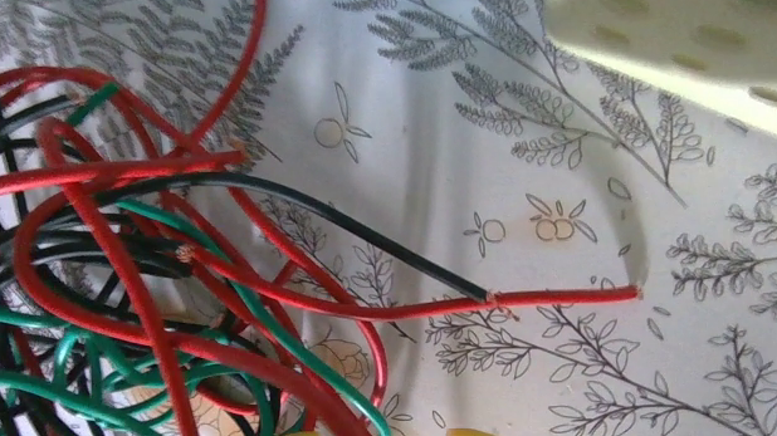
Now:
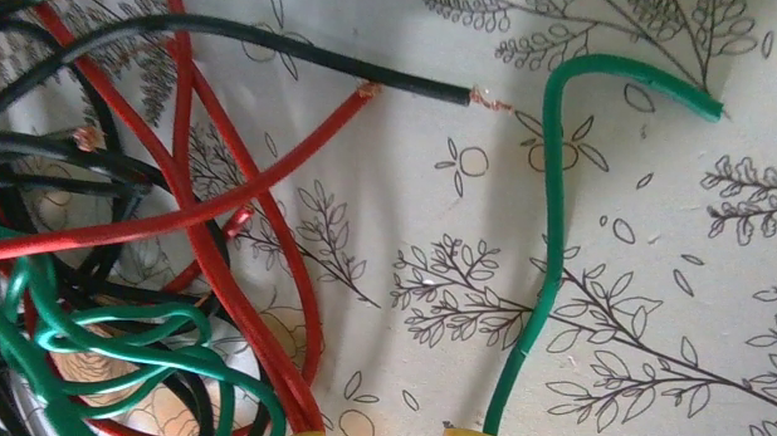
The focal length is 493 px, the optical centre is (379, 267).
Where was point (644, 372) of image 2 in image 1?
[626, 399]
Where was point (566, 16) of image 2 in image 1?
[564, 127]
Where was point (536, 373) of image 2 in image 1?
[541, 398]
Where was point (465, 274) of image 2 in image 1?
[486, 318]
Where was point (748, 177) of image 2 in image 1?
[701, 250]
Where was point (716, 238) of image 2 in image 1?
[678, 295]
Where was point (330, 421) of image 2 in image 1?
[375, 435]
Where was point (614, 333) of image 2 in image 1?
[602, 367]
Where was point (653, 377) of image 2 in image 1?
[633, 403]
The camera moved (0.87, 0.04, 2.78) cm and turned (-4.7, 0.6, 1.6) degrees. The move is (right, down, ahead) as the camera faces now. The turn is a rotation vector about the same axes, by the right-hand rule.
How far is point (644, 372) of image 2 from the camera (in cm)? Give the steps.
Match in image 1: (626, 399)
Lens distortion: small
Without the rotation = (626, 399) rotated by (4.7, -0.6, -1.6) degrees = (618, 349)
Disparity in x = 618 - 644 = -26 px
Pixels from centre = 618 - 379 = 239 px
Depth = (focal length * move right - pixels from centre * move ahead) / disparity = (493 * 0.87 - 239 * 2.78) / (-26) = (428.91 - 664.42) / (-26) = -235.51 / (-26) = 9.1 cm
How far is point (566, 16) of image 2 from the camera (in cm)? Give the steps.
Match in image 1: (564, 127)
Lens distortion: small
Without the rotation = (564, 127) rotated by (4.7, -0.6, -1.6) degrees = (559, 78)
Disparity in y = 78 - 16 = 62 px
Pixels from centre = 78 - 267 = -189 px
Depth = (focal length * move down - pixels from centre * move ahead) / disparity = (493 * 0.04 - (-189) * 2.78) / 62 = (19.72 - (-525.42)) / 62 = 545.14 / 62 = 8.8 cm
